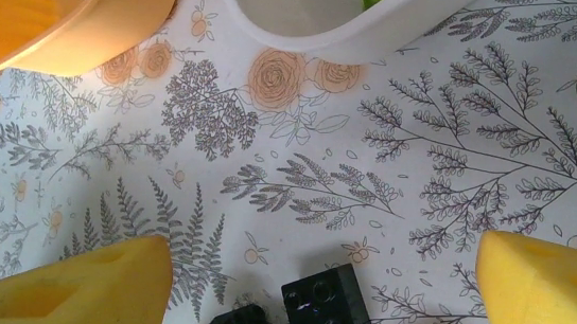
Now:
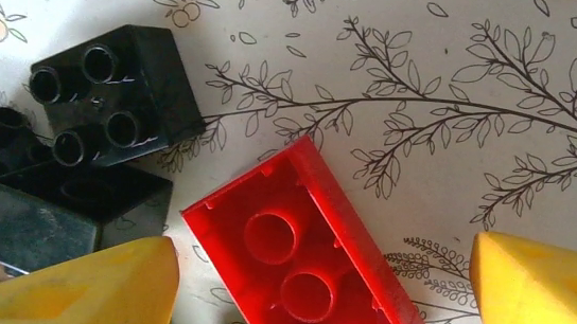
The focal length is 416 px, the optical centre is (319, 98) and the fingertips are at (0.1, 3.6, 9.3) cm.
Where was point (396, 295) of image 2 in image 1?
out of view
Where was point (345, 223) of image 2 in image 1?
out of view
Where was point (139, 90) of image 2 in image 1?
[341, 306]
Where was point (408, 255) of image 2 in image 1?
out of view
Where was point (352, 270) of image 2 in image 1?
out of view
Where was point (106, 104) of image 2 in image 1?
[321, 312]
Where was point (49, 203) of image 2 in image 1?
out of view
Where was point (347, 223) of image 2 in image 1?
out of view
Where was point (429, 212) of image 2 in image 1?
out of view
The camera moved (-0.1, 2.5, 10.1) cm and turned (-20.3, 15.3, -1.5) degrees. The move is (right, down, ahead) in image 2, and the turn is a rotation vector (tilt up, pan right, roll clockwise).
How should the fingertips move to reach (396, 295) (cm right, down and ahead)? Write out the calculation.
Same point in image 1: out of view, so can't triangulate
Estimated depth ≈ 9.8 cm
Right of the camera = (x - centre x) · depth / focal length = (396 - 319) · 9.8 / 416 = 1.8 cm
Down from the camera = (y - centre y) · depth / focal length = (295 - 98) · 9.8 / 416 = 4.6 cm
From the fingertips = (right, down, depth) - fingertips = (1.8, 4.6, 9.8) - (0.1, 3.6, 9.3) = (1.7, 1.0, 0.5) cm
Would the fingertips close on that exact spot? maybe
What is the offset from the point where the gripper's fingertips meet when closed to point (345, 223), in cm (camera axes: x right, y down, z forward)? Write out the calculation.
Same point in image 1: out of view, so can't triangulate
Estimated depth ≈ 9.4 cm
Right of the camera = (x - centre x) · depth / focal length = (345 - 319) · 9.4 / 416 = 0.6 cm
Down from the camera = (y - centre y) · depth / focal length = (223 - 98) · 9.4 / 416 = 2.8 cm
From the fingertips = (right, down, depth) - fingertips = (0.6, 2.8, 9.4) - (0.1, 3.6, 9.3) = (0.5, -0.8, 0.1) cm
Would the fingertips close on that exact spot? yes
